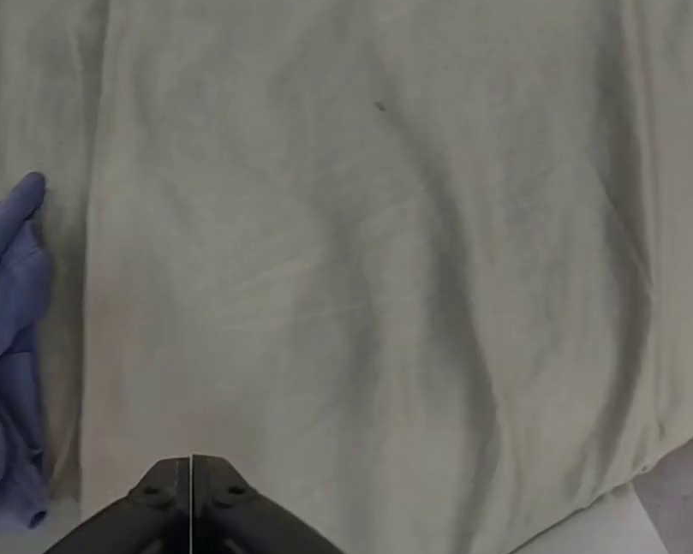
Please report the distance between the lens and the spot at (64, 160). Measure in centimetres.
20.8 centimetres
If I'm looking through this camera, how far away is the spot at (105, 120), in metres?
0.214 metres
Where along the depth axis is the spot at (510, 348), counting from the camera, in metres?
0.171 metres
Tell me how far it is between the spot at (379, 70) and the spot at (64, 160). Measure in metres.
0.162 metres
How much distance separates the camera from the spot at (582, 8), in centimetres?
23.9 centimetres
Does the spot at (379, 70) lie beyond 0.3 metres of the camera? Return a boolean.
false
